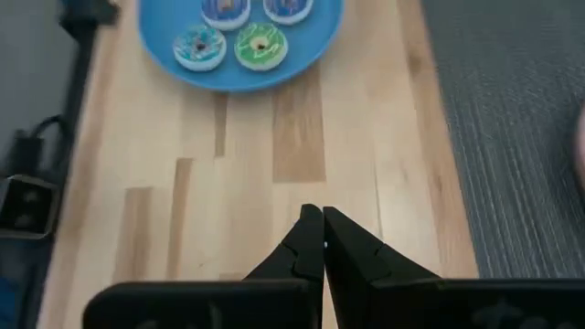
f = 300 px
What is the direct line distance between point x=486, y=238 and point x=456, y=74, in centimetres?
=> About 15.4 centimetres, straight-line.
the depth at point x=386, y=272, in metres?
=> Close to 0.060 metres.
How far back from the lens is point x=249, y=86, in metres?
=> Roughly 0.249 metres.
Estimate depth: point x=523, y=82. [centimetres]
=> 28.2 centimetres from the camera.
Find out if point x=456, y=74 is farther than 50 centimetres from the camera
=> no
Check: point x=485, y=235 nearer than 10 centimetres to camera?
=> no
